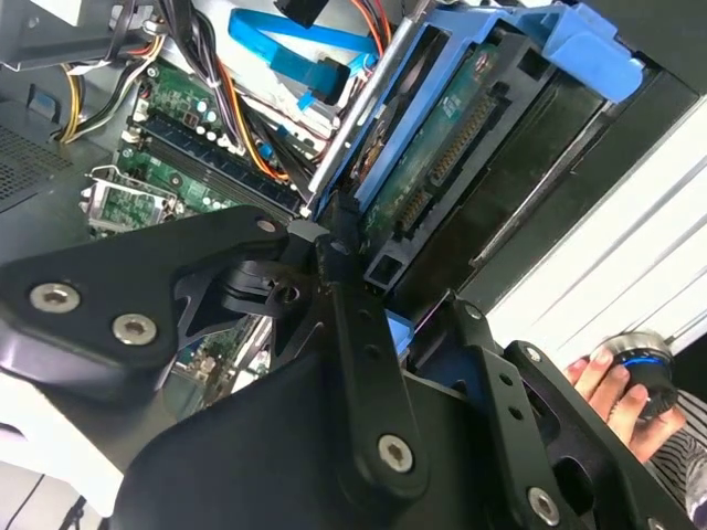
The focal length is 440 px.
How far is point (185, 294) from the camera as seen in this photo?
93 mm

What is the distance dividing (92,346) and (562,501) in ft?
0.26

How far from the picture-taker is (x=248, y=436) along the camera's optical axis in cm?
6.6

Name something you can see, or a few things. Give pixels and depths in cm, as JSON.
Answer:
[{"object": "disk", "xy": [464, 133], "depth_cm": 11.3}]

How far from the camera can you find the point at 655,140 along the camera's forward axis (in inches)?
6.44

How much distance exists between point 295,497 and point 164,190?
0.35 meters

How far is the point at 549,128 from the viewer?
10.9cm

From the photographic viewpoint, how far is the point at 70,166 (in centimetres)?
33.2

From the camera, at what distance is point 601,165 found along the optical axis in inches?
6.70

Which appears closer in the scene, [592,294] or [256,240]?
[256,240]

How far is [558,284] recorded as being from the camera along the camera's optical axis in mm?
398

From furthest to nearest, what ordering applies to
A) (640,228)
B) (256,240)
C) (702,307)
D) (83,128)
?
(702,307), (640,228), (83,128), (256,240)

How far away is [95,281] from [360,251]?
80 millimetres

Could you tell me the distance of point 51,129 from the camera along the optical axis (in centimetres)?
35.2

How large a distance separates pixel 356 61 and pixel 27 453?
0.793ft

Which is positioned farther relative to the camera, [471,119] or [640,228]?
[640,228]

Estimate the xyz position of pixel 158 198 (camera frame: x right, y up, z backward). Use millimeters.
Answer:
(-163, 54, -369)

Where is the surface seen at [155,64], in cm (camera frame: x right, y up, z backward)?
(-14.5, 14.6, -32.0)
